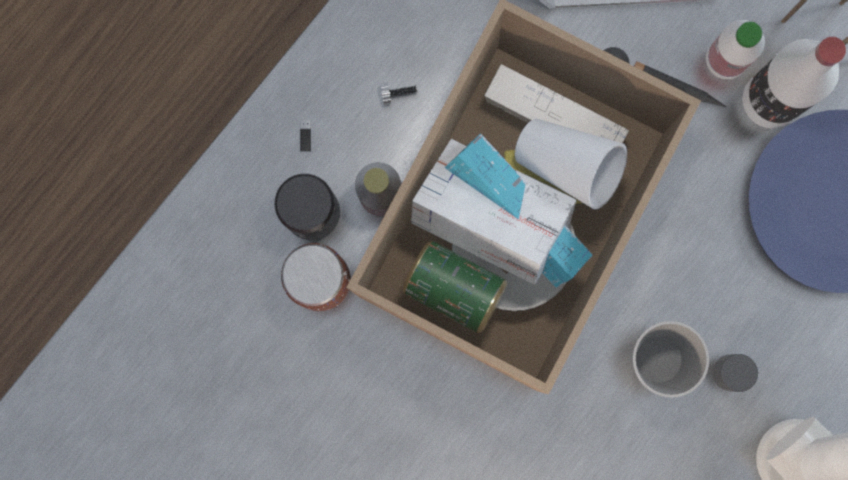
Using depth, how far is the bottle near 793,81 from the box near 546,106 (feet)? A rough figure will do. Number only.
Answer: 1
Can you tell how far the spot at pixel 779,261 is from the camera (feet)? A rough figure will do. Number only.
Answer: 6
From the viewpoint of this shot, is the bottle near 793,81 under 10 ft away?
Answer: Yep
